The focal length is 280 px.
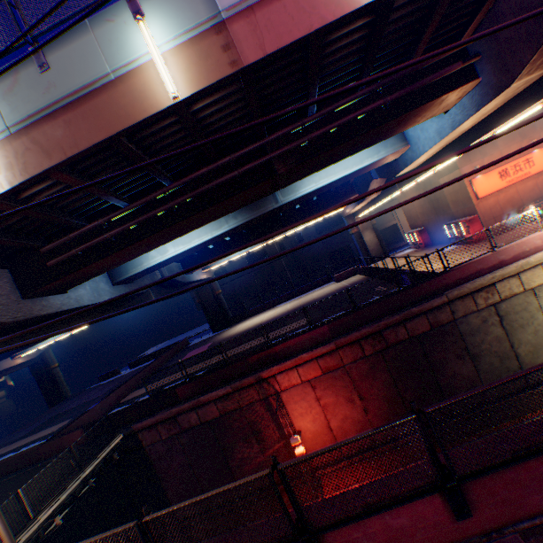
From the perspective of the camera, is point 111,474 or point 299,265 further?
point 299,265

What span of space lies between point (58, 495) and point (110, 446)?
11.0 ft

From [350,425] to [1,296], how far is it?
53.5 ft

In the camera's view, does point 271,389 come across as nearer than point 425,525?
No

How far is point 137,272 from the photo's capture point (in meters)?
15.9

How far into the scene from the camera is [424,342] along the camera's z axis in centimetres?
1455

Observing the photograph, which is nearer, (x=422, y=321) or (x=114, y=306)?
(x=422, y=321)

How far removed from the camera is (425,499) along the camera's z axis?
14.1ft

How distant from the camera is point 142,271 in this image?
633 inches

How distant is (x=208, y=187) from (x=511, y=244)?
15.2 m

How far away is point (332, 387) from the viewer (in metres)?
15.0

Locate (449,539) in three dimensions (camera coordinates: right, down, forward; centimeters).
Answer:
(273, 412, 430)

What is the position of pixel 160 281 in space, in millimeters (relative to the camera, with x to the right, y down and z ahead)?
(-1064, 96, 2722)

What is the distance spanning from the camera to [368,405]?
586 inches

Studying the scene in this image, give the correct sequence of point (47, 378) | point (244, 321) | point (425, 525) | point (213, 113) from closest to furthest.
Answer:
point (425, 525), point (213, 113), point (244, 321), point (47, 378)

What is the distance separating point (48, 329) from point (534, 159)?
107ft

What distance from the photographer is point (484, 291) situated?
46.7ft

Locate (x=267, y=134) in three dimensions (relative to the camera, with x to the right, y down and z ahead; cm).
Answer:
(-12, -470, 977)

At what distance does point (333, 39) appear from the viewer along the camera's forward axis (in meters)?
7.07

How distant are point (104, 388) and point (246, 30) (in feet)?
124

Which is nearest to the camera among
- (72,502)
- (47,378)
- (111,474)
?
(72,502)

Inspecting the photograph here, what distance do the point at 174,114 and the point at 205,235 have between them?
27.8ft

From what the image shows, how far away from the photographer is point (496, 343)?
1433 centimetres
